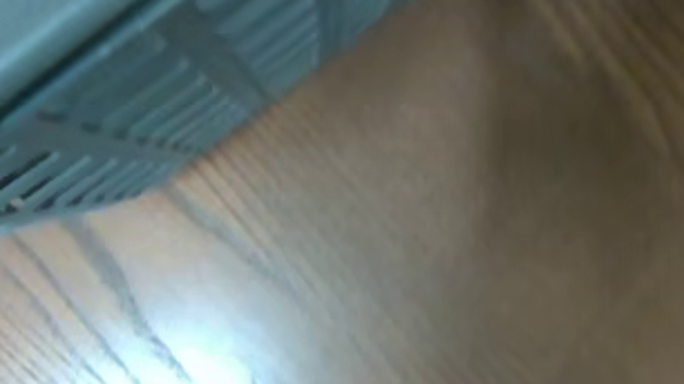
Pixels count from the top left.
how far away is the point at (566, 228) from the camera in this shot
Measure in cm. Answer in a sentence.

Along the camera's viewing axis, the point at (566, 228) is 35.8 cm out.

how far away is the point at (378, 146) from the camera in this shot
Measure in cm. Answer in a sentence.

Along the camera's viewing axis, the point at (378, 146) is 36.5 cm out.

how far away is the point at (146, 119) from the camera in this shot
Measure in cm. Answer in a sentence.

Along the camera's viewing axis, the point at (146, 119) is 20.8 cm out.

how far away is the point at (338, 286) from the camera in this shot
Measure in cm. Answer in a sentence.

Along the camera's viewing axis, the point at (338, 286) is 36.2 cm out.

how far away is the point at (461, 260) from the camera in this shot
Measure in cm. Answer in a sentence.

Along the camera's viewing axis, the point at (461, 260) is 36.0 cm out.

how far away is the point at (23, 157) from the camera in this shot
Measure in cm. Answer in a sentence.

Along the camera's viewing axis, the point at (23, 157) is 16.6 cm out.

